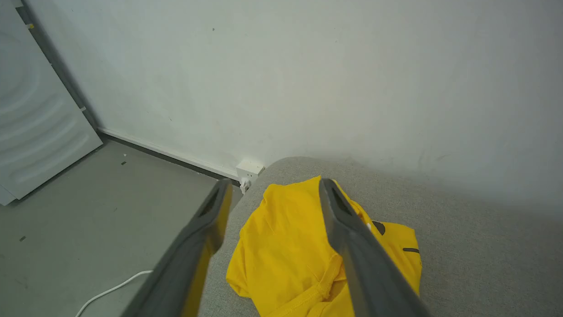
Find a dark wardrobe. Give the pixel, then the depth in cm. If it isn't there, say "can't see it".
can't see it

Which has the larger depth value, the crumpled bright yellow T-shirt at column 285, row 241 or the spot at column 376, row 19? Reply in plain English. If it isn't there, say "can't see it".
Of the pair the crumpled bright yellow T-shirt at column 285, row 241 and the spot at column 376, row 19, the one farther out is the spot at column 376, row 19.

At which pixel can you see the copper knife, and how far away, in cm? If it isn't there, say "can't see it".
can't see it

